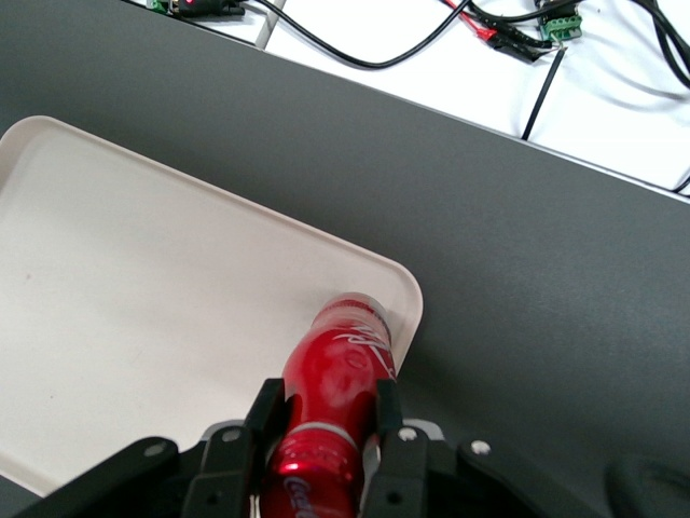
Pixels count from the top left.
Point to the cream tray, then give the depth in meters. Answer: (129, 281), 0.336m
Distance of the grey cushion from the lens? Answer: grey cushion not visible
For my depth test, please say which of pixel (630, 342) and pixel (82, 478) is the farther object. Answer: pixel (630, 342)
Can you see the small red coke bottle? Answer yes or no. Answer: yes
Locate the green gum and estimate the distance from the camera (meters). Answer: green gum not found
